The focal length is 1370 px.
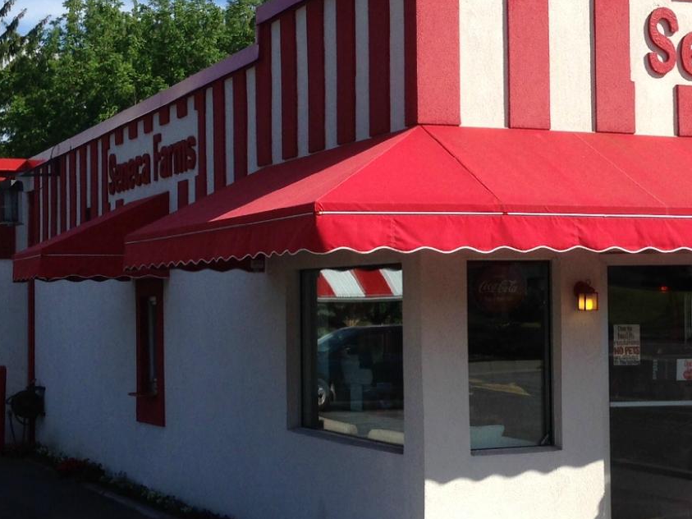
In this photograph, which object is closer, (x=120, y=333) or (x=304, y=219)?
(x=304, y=219)

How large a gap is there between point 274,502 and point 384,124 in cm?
367

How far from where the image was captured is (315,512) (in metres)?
10.9

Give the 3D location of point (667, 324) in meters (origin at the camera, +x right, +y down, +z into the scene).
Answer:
(2.35, 0.48, 9.83)

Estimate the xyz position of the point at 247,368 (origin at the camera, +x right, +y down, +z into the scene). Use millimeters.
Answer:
(-874, 981, 12594)

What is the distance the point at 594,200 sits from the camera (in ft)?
27.6

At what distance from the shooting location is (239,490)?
500 inches

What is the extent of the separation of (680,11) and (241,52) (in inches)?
180

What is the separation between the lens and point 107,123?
58.3ft

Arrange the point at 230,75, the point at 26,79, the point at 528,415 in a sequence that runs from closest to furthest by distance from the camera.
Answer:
the point at 528,415
the point at 230,75
the point at 26,79

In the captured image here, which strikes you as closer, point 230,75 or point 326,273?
point 326,273

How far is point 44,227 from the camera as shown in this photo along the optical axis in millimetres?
21177

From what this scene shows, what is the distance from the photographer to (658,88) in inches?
393

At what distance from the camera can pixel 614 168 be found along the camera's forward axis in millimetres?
9107

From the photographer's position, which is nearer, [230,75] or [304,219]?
[304,219]

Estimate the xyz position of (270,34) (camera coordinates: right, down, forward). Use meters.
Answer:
(-0.66, -2.02, 12.46)

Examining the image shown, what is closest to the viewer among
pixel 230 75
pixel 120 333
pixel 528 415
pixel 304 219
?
pixel 304 219

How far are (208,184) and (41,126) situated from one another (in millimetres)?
35443

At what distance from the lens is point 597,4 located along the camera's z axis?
32.2 ft

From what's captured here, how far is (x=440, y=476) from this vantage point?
8990 millimetres

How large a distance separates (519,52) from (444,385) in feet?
7.94

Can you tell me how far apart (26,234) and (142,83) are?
24398 mm

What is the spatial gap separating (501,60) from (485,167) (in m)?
1.19
